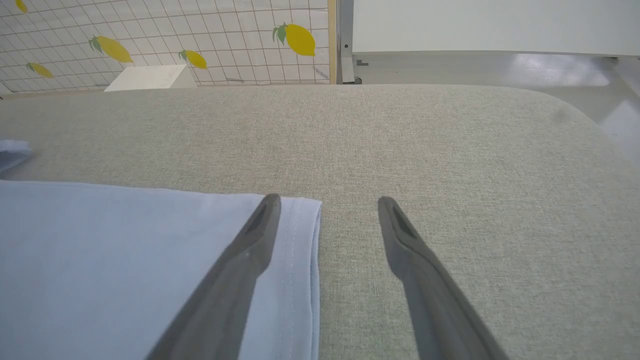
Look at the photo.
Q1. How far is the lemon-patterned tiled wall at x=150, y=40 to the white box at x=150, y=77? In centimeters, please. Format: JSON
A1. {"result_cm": 10.9}

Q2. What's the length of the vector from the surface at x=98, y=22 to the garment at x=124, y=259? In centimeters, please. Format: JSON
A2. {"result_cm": 89.7}

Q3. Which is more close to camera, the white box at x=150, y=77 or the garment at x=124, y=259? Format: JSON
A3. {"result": "garment"}

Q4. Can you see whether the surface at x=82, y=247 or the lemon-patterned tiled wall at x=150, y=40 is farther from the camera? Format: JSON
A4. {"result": "lemon-patterned tiled wall at x=150, y=40"}

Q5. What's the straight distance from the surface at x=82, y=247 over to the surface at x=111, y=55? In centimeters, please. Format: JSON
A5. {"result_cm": 90.3}

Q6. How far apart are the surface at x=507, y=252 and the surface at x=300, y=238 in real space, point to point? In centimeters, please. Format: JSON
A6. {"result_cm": 13.9}

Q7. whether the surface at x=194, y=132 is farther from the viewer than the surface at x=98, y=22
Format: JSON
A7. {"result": false}

